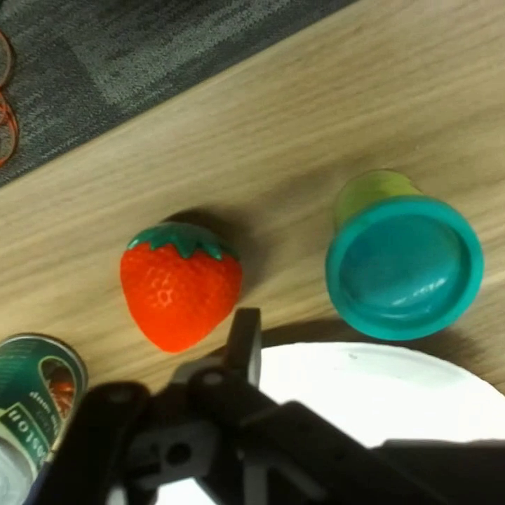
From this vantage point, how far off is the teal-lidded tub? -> Around 171 mm.
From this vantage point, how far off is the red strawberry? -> Around 184 mm.
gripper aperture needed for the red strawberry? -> Around 44 mm.
